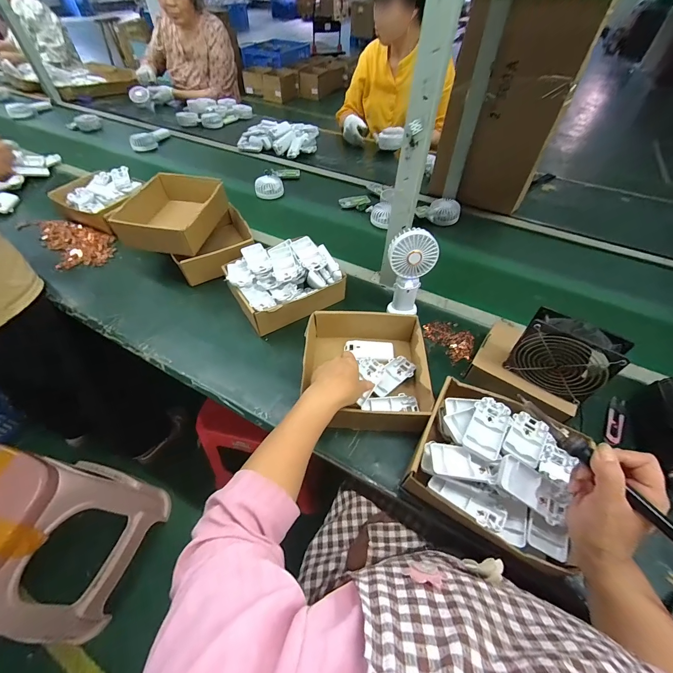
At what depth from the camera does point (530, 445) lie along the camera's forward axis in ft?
1.410

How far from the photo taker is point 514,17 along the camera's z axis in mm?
739

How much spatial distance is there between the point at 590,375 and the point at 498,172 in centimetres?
73.9

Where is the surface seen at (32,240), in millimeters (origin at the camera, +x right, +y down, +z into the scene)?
(-807, -255, 819)

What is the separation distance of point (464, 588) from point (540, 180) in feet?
4.300

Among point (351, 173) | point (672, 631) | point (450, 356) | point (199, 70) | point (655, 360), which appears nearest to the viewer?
point (672, 631)

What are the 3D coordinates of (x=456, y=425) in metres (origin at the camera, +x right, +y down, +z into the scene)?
(0.175, 0.129, 0.449)

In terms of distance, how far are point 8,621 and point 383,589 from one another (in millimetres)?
932

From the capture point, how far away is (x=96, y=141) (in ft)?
4.276

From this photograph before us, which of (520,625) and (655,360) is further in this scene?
(655,360)

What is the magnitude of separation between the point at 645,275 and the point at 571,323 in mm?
585

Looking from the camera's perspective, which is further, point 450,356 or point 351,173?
point 351,173

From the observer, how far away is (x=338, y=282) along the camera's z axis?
64.1 centimetres

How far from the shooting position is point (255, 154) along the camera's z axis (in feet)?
3.984

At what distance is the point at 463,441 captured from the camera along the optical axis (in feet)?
1.374

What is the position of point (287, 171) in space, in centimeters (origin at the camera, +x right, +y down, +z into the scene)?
(-17.7, -59.3, 111.1)

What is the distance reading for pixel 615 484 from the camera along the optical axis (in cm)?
30.4

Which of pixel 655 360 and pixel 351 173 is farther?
pixel 351 173

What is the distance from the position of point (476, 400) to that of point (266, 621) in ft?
1.243

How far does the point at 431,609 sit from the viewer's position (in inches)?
9.29

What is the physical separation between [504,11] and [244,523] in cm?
104.7

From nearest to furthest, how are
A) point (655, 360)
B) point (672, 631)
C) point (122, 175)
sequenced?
point (672, 631), point (655, 360), point (122, 175)

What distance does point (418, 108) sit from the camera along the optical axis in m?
0.460
